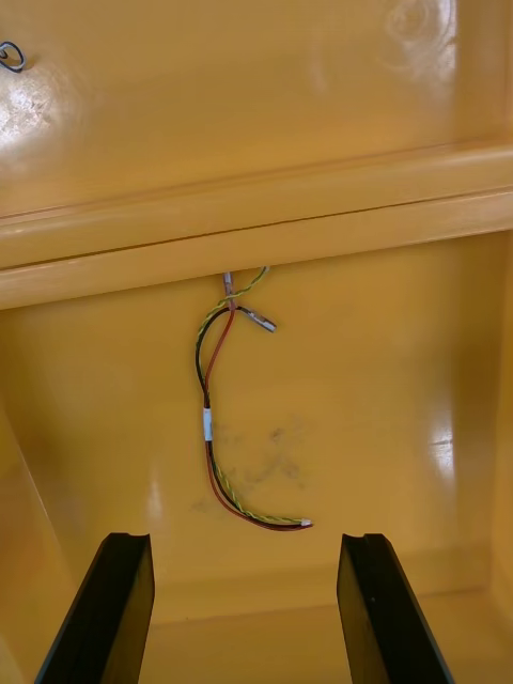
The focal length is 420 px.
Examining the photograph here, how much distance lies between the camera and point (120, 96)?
0.643ft

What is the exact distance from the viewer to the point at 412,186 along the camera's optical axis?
0.497ft

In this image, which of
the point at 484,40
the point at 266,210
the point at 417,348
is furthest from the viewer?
the point at 417,348

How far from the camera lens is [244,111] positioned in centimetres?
19.9

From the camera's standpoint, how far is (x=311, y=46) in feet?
0.626

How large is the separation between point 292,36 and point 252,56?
0.019 metres

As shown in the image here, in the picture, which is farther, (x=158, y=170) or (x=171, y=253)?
(x=158, y=170)

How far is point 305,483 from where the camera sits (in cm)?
27.3

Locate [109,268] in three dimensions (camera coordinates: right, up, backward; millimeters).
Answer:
(-53, 28, -161)

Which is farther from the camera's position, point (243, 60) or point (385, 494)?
point (385, 494)

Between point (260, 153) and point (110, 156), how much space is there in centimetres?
7.3

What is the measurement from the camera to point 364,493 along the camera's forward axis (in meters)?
0.276

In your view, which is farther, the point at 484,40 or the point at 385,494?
the point at 385,494

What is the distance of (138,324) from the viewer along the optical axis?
0.770ft

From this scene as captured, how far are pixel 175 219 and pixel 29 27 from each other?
0.122 meters

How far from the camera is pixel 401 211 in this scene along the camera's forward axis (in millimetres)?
154

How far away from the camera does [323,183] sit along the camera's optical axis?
151mm

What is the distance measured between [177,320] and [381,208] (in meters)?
0.124

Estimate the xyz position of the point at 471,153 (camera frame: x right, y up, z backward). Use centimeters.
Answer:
(8.1, 6.8, -15.1)

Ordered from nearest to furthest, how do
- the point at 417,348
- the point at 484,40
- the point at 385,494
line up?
the point at 484,40, the point at 417,348, the point at 385,494

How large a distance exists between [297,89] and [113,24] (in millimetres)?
87

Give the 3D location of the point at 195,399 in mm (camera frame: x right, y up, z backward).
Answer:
(-31, -34, -251)

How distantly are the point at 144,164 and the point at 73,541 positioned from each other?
0.818 ft
